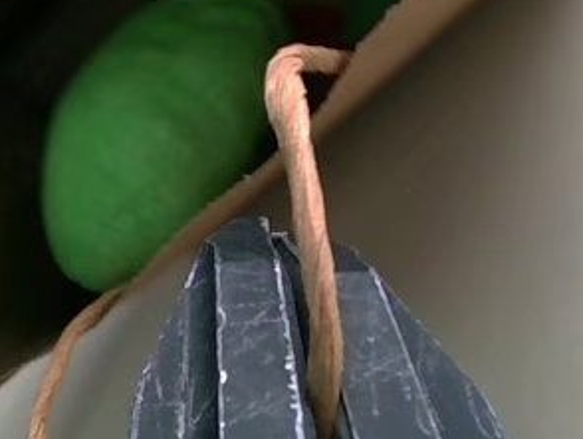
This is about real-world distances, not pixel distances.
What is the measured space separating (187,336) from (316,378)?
0.012 metres

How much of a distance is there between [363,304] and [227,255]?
14 mm

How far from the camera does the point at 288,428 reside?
61 millimetres

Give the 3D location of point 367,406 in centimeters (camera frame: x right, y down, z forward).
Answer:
(0.6, 1.5, 6.4)

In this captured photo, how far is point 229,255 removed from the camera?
7.8cm

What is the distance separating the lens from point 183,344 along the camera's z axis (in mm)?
70

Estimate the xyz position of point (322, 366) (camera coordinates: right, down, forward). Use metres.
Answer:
(0.002, 0.012, 0.066)

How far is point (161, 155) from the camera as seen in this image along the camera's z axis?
198 mm

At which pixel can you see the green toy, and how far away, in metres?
(149, 132), 0.199 metres

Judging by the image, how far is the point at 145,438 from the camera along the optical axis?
63mm

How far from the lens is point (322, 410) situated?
2.55 inches

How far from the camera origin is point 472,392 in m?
0.067

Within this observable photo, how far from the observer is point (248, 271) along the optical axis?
0.248 ft
